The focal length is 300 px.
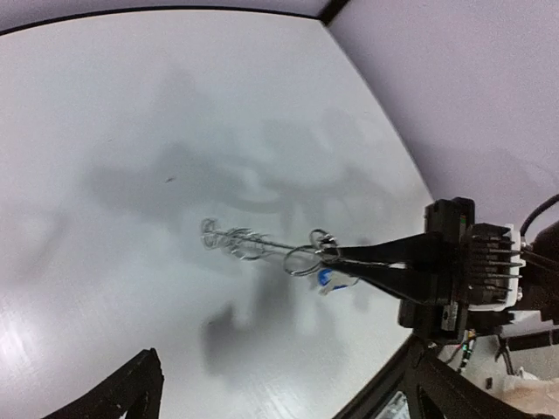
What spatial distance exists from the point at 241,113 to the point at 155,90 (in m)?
0.131

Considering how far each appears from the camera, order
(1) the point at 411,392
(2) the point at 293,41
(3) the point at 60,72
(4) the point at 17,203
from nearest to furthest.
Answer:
(1) the point at 411,392, (4) the point at 17,203, (3) the point at 60,72, (2) the point at 293,41

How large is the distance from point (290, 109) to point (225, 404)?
43.4cm

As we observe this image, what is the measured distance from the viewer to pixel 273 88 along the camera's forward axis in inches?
18.85

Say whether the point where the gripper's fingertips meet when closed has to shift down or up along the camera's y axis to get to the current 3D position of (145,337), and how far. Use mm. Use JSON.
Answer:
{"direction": "down", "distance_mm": 74}

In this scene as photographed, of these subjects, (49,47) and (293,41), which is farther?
(293,41)

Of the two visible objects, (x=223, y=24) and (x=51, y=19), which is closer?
(x=51, y=19)

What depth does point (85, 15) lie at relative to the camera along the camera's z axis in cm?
36.0

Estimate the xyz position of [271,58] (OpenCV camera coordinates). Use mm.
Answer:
(-4, -281, 507)

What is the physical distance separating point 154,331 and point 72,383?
0.106 meters

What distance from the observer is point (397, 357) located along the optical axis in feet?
1.311

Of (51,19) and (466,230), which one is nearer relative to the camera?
(466,230)

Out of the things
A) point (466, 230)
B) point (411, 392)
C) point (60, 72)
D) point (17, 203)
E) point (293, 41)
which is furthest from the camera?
point (293, 41)

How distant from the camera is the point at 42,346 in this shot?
0.212 meters

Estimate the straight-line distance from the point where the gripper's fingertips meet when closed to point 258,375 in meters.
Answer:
0.250

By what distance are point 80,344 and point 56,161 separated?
0.665ft

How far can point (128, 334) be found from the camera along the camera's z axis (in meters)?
0.260

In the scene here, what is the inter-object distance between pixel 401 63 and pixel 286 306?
61.4 centimetres

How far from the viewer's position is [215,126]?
1.300 feet

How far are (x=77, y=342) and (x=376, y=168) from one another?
52.4 cm

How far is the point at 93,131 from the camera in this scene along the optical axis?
0.313 metres

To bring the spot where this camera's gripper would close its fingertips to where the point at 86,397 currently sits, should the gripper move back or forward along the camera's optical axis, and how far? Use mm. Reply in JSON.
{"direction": "back", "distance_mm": 35}

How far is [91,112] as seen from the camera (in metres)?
0.319

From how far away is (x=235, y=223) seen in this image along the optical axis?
0.360 meters

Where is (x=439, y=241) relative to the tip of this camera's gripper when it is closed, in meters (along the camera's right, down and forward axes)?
(0.111, -0.033, 0.089)

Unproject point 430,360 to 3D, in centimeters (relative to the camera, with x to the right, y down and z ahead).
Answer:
(4.9, 4.7, 7.7)

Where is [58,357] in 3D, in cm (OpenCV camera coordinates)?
(-21.0, 14.4, 21.7)
